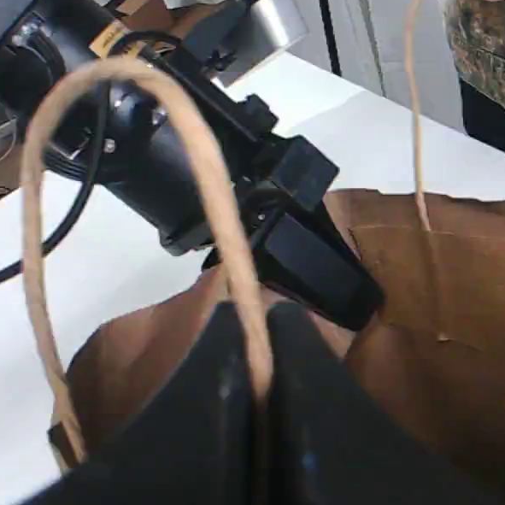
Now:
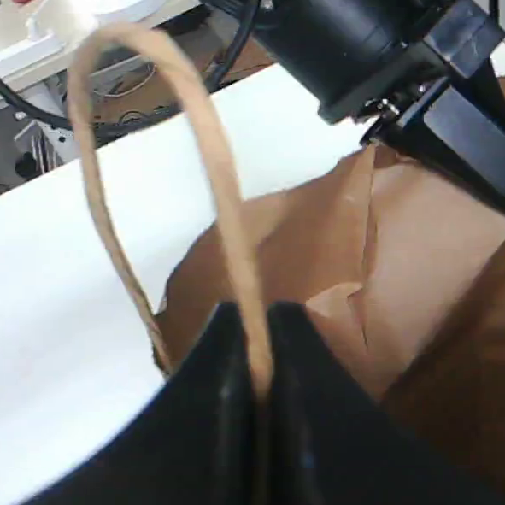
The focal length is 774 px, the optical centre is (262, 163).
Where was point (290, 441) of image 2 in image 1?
on the gripper
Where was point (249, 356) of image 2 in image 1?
on the gripper
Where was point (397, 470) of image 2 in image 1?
on the gripper
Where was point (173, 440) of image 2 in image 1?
on the gripper
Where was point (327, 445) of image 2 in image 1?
on the gripper
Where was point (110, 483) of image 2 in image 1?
on the gripper
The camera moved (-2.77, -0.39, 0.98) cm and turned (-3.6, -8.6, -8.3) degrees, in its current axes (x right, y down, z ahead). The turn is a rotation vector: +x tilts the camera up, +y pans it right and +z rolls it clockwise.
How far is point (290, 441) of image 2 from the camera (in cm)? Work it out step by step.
Match in image 1: it moves with the camera, so can't triangulate
Depth ≈ 8.0 cm
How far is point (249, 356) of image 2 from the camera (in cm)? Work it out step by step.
Match in image 1: it moves with the camera, so can't triangulate
Depth ≈ 9.8 cm
